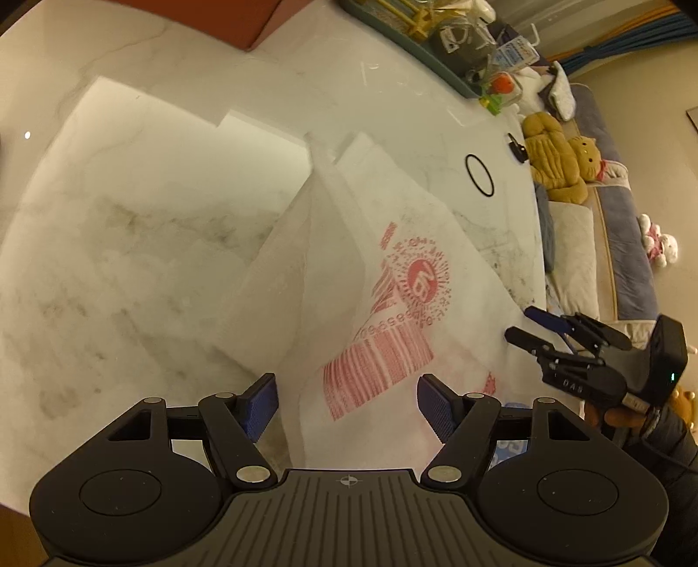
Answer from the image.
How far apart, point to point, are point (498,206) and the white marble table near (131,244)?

roughly 393 mm

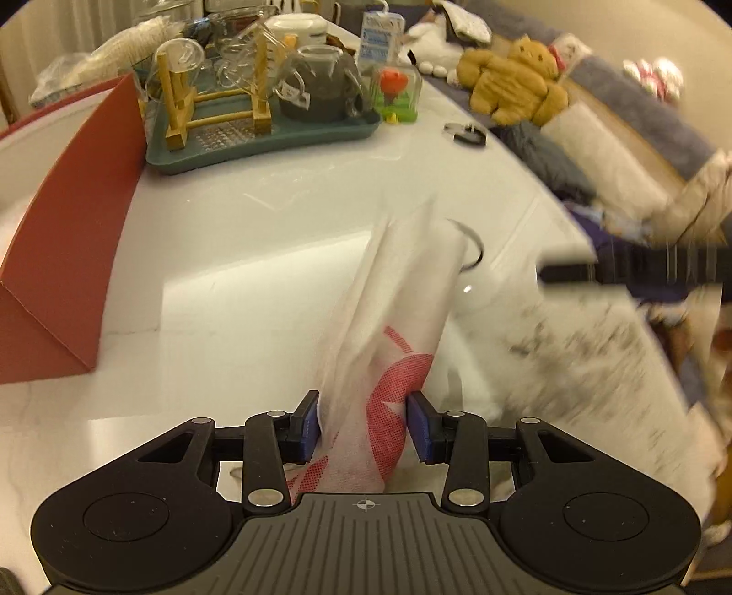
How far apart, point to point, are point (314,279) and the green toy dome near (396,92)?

roughly 294 mm

